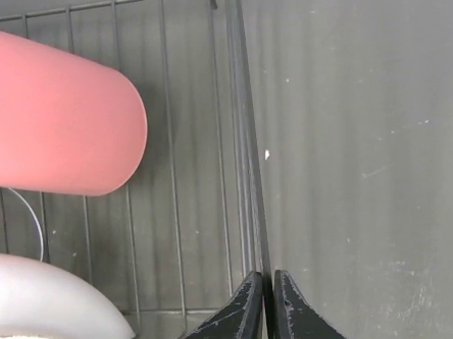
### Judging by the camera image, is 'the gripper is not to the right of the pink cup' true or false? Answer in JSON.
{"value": "false"}

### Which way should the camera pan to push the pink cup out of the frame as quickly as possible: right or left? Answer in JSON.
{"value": "right"}

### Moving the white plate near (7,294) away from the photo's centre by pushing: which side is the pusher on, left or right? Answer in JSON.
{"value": "right"}

